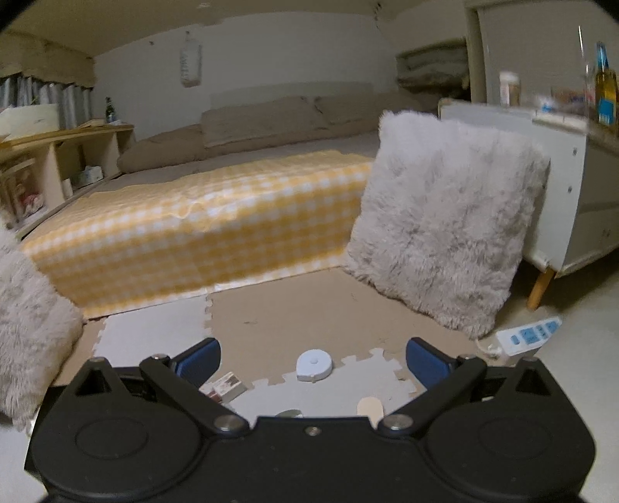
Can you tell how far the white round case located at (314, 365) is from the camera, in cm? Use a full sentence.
Along the camera's viewing axis, the white round case located at (314, 365) is 41.0 cm out.
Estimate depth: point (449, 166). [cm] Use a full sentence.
Along the camera's viewing axis, point (449, 166) is 41.1 cm out.
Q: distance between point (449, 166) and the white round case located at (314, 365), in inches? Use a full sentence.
Going straight from point (449, 166) to the white round case located at (314, 365) covers 14.8 in.
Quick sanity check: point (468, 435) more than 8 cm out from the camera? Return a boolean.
False
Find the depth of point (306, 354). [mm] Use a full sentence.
Point (306, 354) has a depth from the camera of 429 mm.
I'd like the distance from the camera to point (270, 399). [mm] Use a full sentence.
The range from the camera to point (270, 399) is 379 mm.
